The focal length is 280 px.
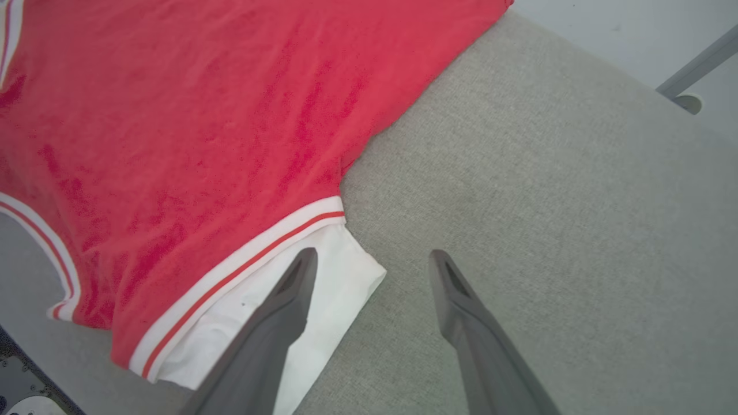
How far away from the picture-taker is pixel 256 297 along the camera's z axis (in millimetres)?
170

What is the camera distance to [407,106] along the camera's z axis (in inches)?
8.68

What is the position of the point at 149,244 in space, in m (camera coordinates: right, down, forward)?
(-0.137, 0.023, 0.178)

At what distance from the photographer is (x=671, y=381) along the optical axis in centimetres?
17.9

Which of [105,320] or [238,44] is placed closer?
[105,320]

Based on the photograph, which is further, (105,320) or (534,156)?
(534,156)

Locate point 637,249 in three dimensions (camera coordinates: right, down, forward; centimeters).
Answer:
(20.0, 3.1, 20.3)

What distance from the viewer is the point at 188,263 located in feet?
0.58

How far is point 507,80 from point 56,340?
392 millimetres

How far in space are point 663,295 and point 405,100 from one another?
236mm

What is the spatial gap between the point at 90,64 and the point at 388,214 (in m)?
0.26

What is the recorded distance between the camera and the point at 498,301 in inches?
7.26

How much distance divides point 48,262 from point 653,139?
493 mm

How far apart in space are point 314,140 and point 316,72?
0.06 m

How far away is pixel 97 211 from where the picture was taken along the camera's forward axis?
0.620ft

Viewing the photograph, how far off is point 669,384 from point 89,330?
398mm

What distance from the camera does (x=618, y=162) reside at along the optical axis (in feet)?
0.74

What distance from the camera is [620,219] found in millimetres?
209

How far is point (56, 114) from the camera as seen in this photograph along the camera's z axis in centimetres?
20.4

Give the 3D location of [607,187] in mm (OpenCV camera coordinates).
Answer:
(188, -16, 216)
